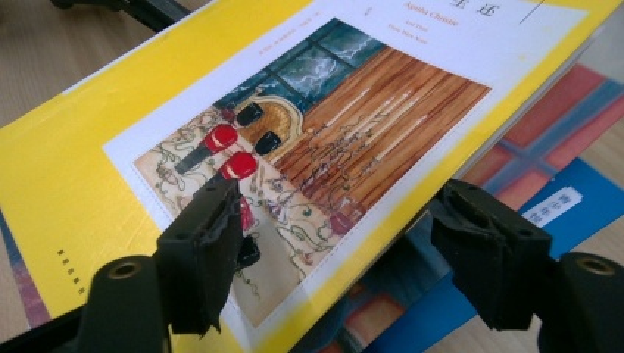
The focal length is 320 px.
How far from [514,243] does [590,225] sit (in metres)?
0.106

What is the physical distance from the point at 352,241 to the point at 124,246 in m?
0.071

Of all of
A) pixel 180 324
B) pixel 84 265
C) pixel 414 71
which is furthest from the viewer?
pixel 414 71

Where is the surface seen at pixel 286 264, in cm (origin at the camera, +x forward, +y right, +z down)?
(9.8, -0.8, 2.7)

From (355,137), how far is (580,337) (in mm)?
82

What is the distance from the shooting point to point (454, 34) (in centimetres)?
12.9

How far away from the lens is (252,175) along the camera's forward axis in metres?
0.113

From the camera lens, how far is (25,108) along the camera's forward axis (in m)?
0.219

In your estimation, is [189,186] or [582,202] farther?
[582,202]

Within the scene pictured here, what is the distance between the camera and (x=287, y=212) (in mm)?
105

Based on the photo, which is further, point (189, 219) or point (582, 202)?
point (582, 202)

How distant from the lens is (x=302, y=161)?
0.113m

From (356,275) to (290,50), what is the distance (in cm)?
9.6

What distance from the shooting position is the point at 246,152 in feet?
0.385

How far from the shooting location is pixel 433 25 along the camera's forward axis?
0.133 m

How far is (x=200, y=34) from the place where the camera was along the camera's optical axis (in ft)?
0.479

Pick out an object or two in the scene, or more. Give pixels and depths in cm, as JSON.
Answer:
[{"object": "blue-covered book", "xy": [546, 214], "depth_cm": 13.4}]

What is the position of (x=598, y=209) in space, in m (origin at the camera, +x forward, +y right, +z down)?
(0.133, 0.120, 0.014)
